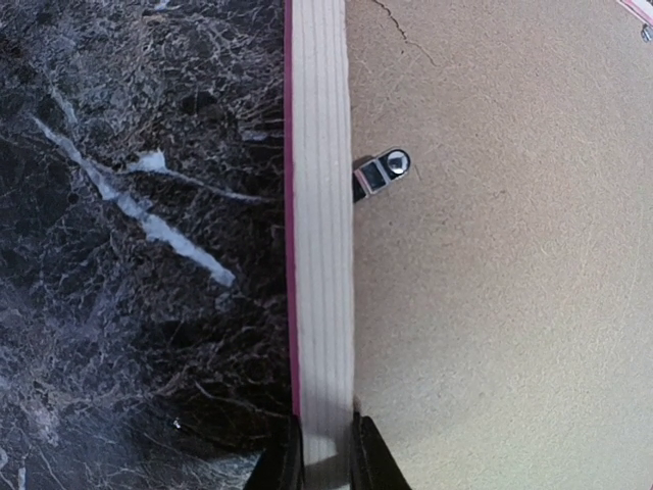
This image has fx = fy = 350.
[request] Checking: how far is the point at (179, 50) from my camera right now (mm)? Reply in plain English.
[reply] Looking through the camera, the point at (179, 50) is about 89mm away.
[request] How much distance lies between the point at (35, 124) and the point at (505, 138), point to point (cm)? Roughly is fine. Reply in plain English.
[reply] From the point at (35, 124) to the point at (505, 138) it is 15cm.
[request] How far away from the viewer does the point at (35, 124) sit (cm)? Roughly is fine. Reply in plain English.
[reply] The point at (35, 124) has a depth from the camera of 8cm.
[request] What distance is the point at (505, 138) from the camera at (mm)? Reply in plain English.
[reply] From the lens, the point at (505, 138) is about 100mm away.
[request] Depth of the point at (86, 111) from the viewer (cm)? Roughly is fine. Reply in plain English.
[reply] The distance from the camera to the point at (86, 111) is 8cm.
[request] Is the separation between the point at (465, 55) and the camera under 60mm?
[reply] Nope.
